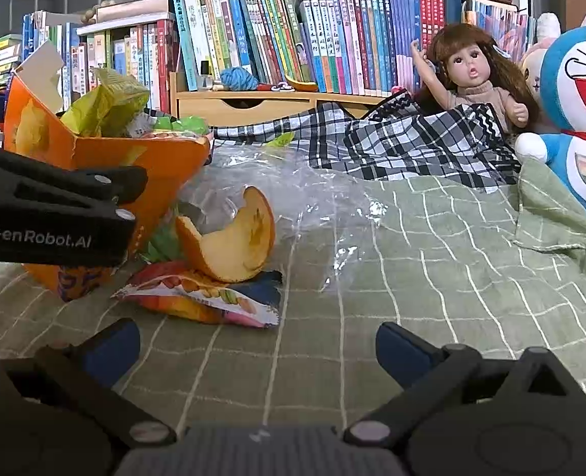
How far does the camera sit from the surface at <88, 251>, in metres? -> 0.11
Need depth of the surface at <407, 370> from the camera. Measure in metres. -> 0.11
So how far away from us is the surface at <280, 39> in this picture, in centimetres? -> 63
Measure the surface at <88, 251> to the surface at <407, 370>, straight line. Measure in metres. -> 0.11
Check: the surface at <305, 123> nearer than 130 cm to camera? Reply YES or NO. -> YES.
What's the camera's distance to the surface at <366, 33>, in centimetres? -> 59
